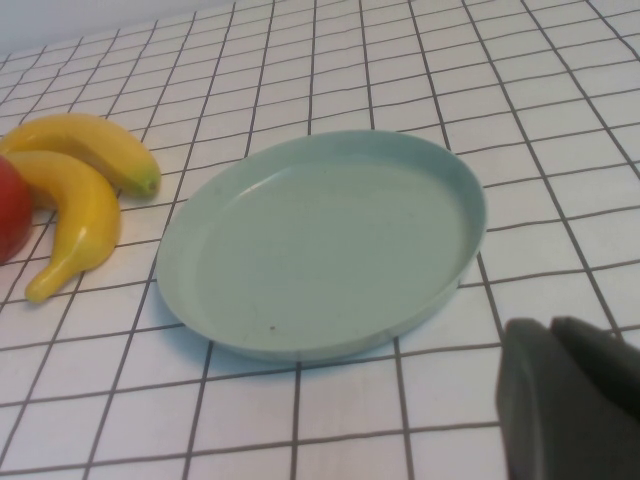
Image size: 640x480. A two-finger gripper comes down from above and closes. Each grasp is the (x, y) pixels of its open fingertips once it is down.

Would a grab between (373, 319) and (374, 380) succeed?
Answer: Yes

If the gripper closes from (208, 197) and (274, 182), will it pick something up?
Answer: No

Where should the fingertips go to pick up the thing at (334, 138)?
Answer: [[411, 275], [501, 299]]

